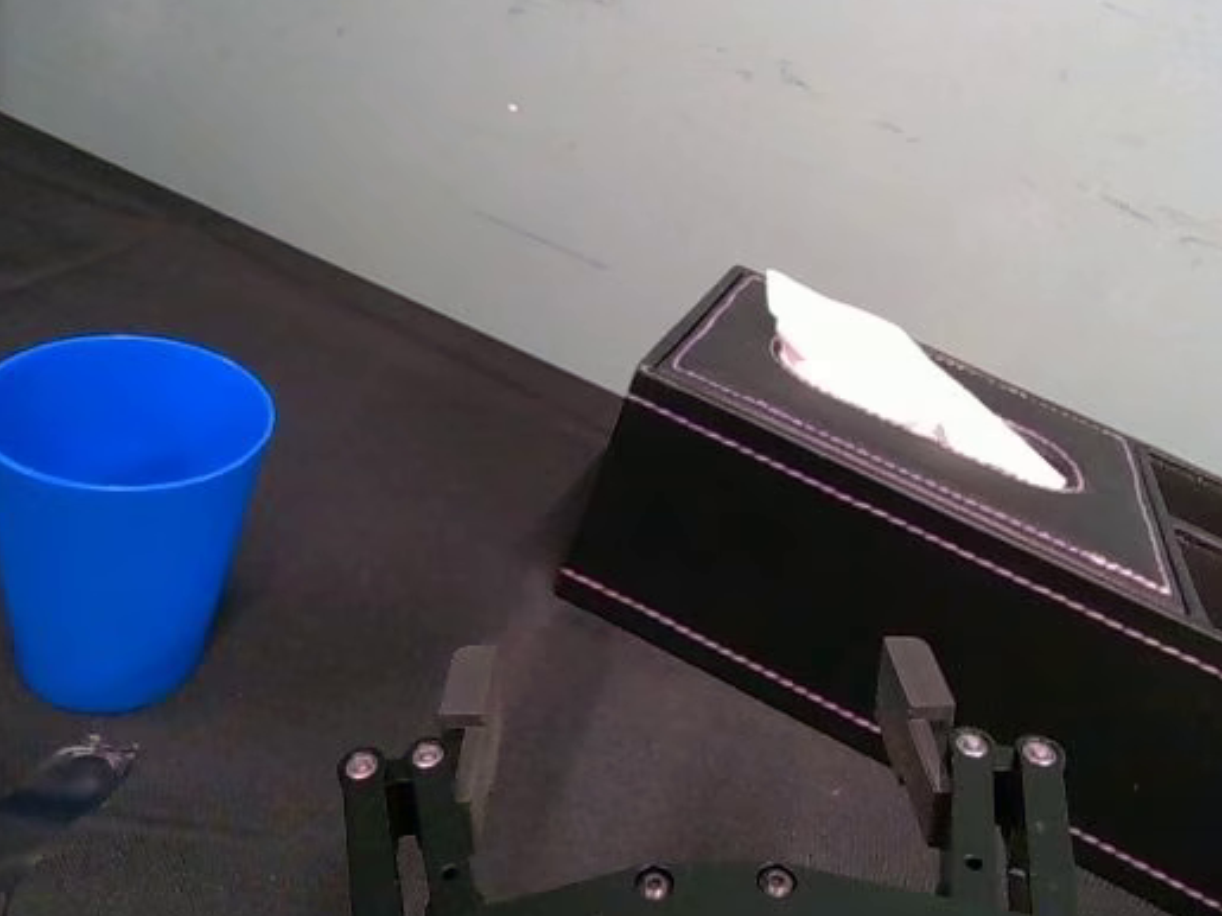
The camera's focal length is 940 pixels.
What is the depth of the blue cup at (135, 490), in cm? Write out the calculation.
Real size ≈ 9.4 cm
Endpoints: (104, 336), (176, 687)
Size in pixels = √((176 − 104)² + (687 − 336)²) = 358 px
Distance = focal length × real size ÷ size in pixels = 940 × 9.4 ÷ 358 = 24.7 cm
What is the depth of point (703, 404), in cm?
27.9
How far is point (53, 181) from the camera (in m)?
0.467
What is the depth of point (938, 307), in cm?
63.7
